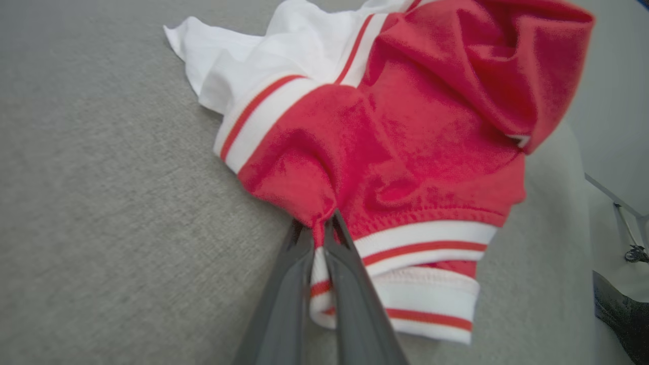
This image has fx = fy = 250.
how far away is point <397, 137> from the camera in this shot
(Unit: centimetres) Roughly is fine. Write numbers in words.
thirteen centimetres
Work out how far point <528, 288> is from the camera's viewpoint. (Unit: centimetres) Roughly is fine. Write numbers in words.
seventeen centimetres
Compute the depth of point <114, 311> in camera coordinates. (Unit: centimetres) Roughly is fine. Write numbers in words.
seven centimetres
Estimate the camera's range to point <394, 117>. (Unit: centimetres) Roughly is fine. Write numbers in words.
fourteen centimetres
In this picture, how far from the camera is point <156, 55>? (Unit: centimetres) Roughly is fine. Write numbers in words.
fifteen centimetres
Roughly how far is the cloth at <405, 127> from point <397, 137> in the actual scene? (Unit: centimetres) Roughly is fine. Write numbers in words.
one centimetre
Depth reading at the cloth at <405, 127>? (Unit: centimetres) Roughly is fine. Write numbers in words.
fourteen centimetres
